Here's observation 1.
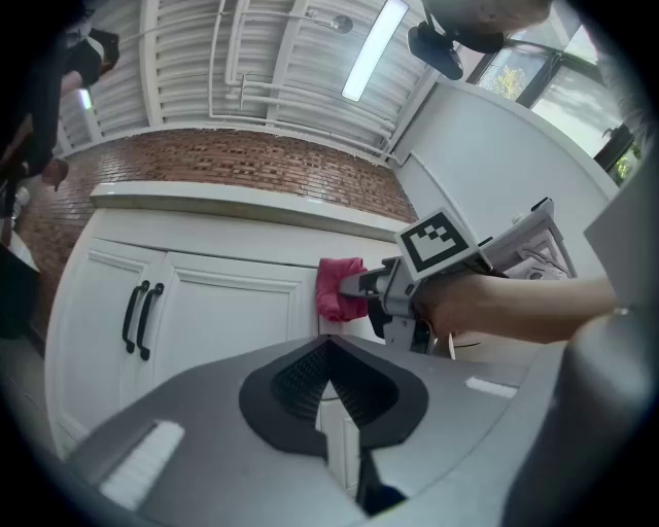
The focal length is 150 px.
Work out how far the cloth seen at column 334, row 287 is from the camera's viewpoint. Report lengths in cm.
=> 24.2 centimetres
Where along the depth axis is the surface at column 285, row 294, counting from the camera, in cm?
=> 25.1 centimetres
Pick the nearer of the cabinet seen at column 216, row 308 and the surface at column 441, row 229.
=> The surface at column 441, row 229
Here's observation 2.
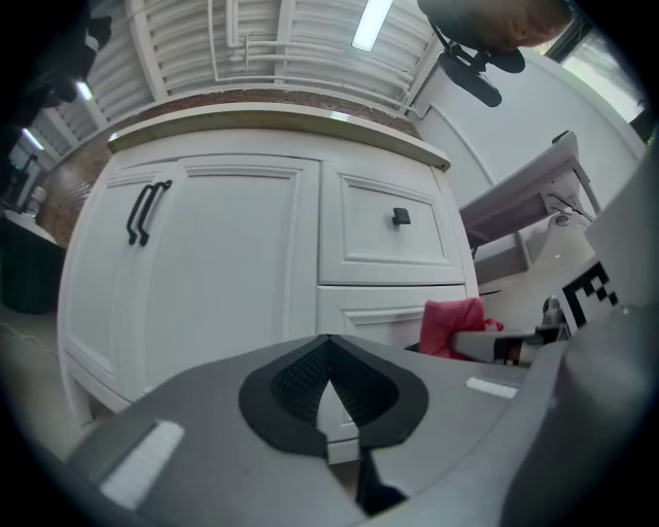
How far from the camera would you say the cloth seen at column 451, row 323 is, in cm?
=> 14.4 centimetres
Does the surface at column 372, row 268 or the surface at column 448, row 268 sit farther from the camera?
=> The surface at column 448, row 268
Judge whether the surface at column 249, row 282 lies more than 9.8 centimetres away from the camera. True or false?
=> True
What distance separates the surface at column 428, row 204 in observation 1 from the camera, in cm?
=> 139.2 centimetres
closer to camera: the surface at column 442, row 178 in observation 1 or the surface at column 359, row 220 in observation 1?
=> The surface at column 359, row 220 in observation 1
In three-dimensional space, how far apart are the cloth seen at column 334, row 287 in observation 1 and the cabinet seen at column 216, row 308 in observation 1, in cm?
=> 18.8 centimetres
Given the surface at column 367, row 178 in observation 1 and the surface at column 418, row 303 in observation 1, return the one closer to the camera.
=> The surface at column 418, row 303 in observation 1
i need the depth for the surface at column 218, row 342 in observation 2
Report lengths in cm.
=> 15.1 centimetres
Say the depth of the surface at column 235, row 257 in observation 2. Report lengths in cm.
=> 18.3 centimetres
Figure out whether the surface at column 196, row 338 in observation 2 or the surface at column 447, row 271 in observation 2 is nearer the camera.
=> The surface at column 196, row 338 in observation 2
